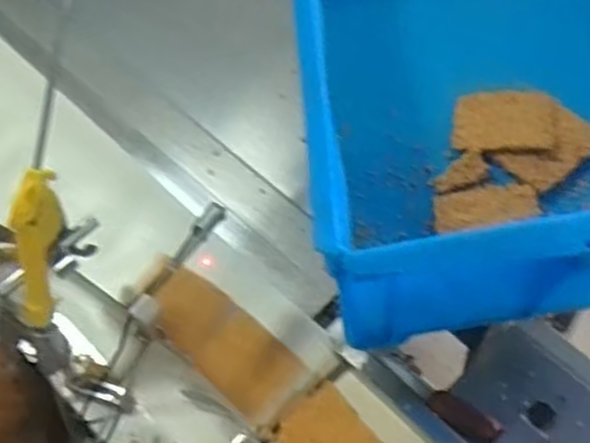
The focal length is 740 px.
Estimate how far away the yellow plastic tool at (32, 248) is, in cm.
62.0
